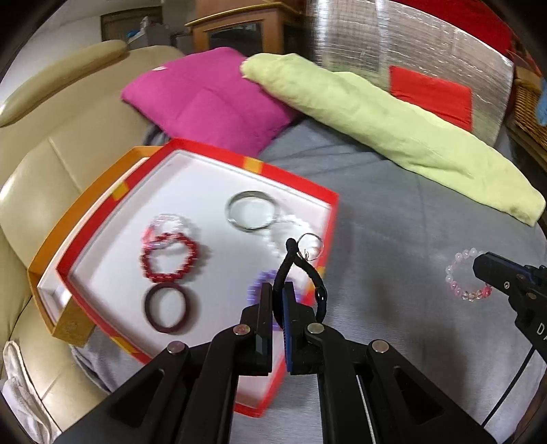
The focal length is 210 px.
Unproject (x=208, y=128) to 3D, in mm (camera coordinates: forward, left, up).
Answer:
(333, 117, 191)

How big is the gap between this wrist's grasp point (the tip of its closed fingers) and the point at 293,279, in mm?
84

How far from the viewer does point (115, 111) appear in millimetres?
346

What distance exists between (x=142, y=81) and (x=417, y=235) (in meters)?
0.621

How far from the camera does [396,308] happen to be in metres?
0.190

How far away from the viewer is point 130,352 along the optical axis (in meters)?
0.122

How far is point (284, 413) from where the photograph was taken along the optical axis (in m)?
0.136

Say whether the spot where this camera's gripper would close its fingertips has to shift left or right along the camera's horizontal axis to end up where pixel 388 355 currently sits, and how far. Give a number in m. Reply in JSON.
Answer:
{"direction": "right", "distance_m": 0.043}

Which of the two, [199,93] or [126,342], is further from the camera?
[199,93]

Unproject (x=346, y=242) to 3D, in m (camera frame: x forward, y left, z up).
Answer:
(0.250, -0.090, -0.010)

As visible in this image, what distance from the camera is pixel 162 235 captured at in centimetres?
20.9

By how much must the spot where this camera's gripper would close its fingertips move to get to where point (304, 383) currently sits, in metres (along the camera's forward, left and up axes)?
(0.022, -0.028, -0.098)

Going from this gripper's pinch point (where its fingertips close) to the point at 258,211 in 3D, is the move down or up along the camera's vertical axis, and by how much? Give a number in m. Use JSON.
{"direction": "up", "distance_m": 0.063}

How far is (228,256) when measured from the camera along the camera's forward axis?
21.5 centimetres

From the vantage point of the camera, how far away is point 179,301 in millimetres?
180

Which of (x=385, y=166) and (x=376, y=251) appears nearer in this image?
(x=376, y=251)

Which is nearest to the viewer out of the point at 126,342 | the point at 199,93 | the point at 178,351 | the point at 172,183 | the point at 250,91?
the point at 178,351

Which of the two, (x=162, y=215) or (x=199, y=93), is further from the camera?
(x=199, y=93)

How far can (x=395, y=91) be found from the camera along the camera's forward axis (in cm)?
62.7

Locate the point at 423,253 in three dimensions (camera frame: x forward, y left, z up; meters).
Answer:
(0.234, -0.206, -0.026)

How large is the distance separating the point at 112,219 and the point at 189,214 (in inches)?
4.43

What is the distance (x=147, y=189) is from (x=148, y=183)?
0.012m

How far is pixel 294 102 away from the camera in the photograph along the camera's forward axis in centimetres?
36.1

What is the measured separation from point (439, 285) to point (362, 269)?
11.4 cm

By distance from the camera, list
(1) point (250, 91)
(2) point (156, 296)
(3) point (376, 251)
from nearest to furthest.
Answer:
(2) point (156, 296) < (3) point (376, 251) < (1) point (250, 91)

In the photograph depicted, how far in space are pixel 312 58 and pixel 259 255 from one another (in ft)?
3.257

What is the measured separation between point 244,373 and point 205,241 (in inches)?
6.82
